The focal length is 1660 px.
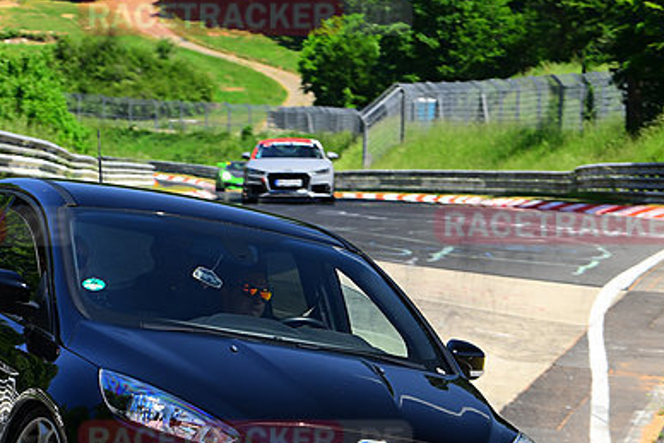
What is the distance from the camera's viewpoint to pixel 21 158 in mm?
39141

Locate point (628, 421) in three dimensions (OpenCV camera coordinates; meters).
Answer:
(2.51, 1.70, 14.17)

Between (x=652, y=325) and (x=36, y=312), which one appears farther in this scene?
(x=652, y=325)

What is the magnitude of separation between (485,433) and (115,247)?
6.08ft

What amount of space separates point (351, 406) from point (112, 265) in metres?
1.41

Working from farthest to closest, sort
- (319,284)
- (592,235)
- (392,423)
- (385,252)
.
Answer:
1. (592,235)
2. (385,252)
3. (319,284)
4. (392,423)

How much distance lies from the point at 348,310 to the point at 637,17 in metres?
44.6

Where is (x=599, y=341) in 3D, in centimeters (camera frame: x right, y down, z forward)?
(286, 128, 1787)

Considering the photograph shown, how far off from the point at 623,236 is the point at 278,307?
23.6 metres

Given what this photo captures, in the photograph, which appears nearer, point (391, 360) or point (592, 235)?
point (391, 360)

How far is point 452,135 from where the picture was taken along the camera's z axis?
2683 inches

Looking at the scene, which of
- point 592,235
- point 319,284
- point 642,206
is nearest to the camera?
point 319,284

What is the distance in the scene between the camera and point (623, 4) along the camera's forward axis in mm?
53498

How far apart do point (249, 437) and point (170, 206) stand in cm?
197

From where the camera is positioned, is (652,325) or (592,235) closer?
(652,325)

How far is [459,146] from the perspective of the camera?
67015 mm

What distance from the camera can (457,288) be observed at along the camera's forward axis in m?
21.2

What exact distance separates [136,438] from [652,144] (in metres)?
51.0

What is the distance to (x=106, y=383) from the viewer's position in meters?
6.32

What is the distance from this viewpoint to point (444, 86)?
70.3m

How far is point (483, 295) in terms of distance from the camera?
2067 cm

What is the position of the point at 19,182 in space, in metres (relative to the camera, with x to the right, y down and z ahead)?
(-1.55, -0.20, 8.17)

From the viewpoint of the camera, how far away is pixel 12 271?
7.20 metres
